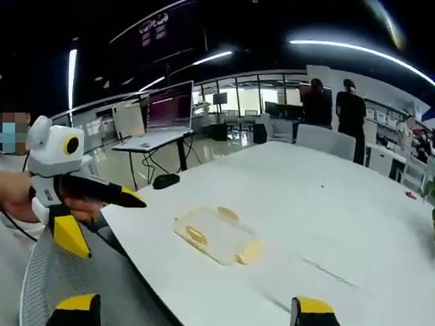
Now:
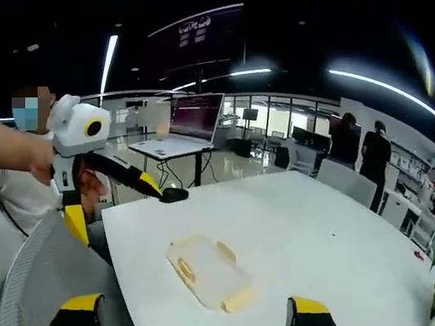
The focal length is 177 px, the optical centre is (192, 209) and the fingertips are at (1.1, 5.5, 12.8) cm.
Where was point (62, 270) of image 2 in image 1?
[78, 265]
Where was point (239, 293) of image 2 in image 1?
[250, 247]
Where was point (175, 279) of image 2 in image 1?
[187, 247]
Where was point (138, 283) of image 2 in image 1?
[154, 259]
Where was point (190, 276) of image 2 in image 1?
[201, 240]
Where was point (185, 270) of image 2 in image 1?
[195, 236]
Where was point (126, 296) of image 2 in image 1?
[145, 275]
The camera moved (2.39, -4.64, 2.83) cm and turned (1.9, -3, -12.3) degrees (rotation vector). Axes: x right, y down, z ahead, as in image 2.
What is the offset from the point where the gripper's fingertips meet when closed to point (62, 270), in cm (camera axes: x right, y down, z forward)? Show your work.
Same point in image 1: (78, 265)
Lens distortion: too large to triangulate
Estimated depth ~ 19.7 cm
Right of the camera ~ -19.0 cm
Down from the camera ~ 9.0 cm
From the fingertips = (right, down, depth) - fingertips = (-19.0, 9.0, 19.7) - (1.1, 5.5, 12.8) = (-20.1, 3.5, 6.9) cm
Would closing now pinch that exact spot? no
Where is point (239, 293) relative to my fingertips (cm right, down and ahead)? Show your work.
Same point in image 1: (250, 247)
Lens distortion: too large to triangulate
Estimated depth ~ 28.9 cm
Right of the camera ~ 8.6 cm
Down from the camera ~ 15.3 cm
From the fingertips = (right, down, depth) - fingertips = (8.6, 15.3, 28.9) - (1.1, 5.5, 12.8) = (7.5, 9.8, 16.1) cm
Would closing now pinch that exact spot? no
